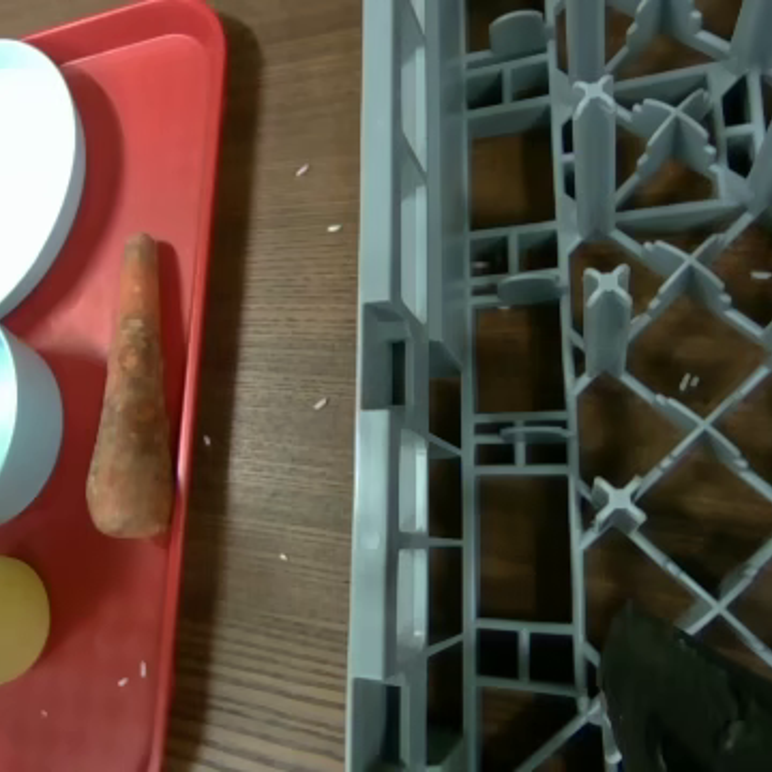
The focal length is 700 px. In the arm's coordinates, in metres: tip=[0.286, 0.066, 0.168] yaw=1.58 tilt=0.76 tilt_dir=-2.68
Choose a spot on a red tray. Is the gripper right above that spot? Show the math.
Red tray: pixel (61, 719)
Going straight down, the gripper lands at: (436, 598)
Offset right in the image ≈ -0.187 m
Offset up in the image ≈ -0.061 m
Image right, in the arm's axes = (cos(yaw), sin(yaw)) = (cos(1.58), sin(1.58)) = (-0.009, 1.000)
Image up, in the arm's axes = (-sin(yaw), cos(yaw)) = (-1.000, -0.009)
Move = offset right · image right + offset up · image up = -0.187 · (-0.009, 1.000) + (-0.061) · (-1.000, -0.009) = (0.063, -0.186) m
New position = tip + move = (0.286, 0.066) + (0.063, -0.186) = (0.349, -0.120) m
Distance to move = √(0.063² + (-0.186)²) = 0.196 m
Lined up (within 0.02 m)? 0.196 ≥ 0.02, so no
